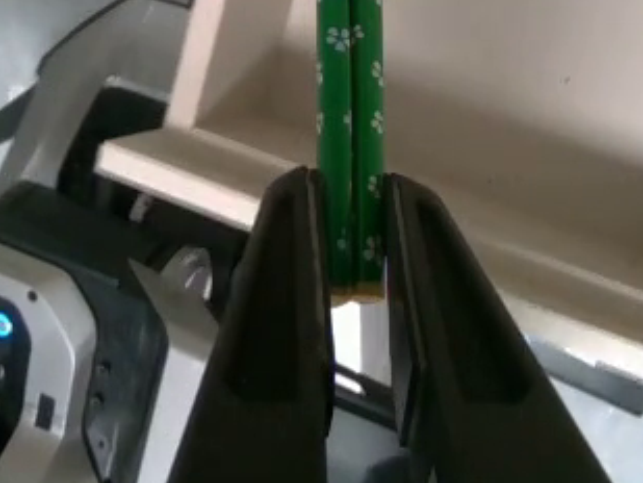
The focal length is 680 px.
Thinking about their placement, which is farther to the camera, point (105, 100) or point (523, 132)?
point (105, 100)

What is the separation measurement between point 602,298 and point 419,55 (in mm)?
230

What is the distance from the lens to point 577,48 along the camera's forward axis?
481 millimetres

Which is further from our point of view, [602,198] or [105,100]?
[105,100]

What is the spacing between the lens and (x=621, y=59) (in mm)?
476

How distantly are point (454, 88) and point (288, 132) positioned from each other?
13.0 cm

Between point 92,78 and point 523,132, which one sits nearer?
point 523,132

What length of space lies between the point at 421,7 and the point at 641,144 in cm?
18.7

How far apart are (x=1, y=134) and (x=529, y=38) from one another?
64.8 centimetres

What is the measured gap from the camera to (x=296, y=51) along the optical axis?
52.6cm

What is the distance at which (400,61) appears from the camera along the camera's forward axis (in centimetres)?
51.1

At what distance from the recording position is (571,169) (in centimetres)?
50.5

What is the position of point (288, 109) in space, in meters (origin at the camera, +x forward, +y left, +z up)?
(0.539, 0.027, 0.106)

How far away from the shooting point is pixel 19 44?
39.15 inches

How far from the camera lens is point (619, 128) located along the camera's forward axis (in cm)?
48.9

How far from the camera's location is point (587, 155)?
500 millimetres

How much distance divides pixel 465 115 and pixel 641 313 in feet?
0.67

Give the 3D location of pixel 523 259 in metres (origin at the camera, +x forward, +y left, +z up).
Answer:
(0.395, -0.116, -0.010)

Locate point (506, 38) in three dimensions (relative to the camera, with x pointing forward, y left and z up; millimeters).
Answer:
(491, -134, 148)

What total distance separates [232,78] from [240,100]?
0.101 feet

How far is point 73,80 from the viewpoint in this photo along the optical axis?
75.3 centimetres
